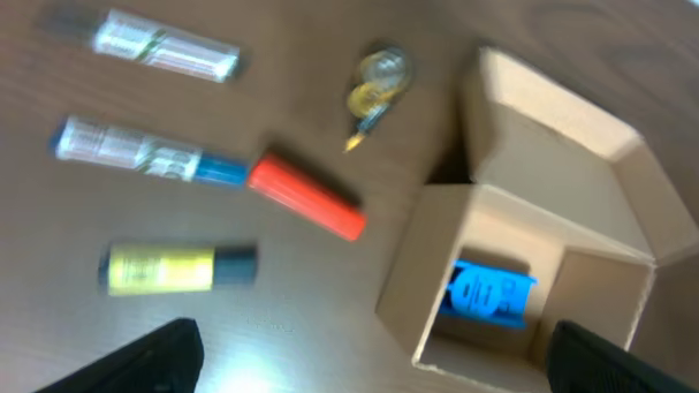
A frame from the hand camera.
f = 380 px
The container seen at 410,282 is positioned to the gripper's right.
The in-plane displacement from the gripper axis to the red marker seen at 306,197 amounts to 2.0 inches left and 2.1 inches down.
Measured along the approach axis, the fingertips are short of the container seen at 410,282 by 7.3 inches.
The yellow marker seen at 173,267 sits 10.1 inches from the gripper's fingertips.
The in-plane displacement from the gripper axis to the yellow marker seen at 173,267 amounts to 6.2 inches left and 4.0 inches down.
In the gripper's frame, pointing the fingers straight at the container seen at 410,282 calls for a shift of 1.3 inches right and 4.9 inches down.
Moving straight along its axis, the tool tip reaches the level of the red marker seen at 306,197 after 8.0 inches.
